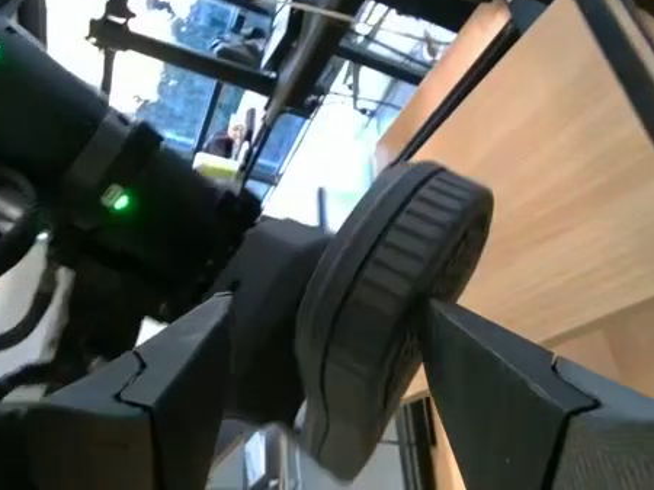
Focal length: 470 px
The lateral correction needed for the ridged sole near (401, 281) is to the right.
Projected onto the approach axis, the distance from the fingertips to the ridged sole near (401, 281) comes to 6 mm.
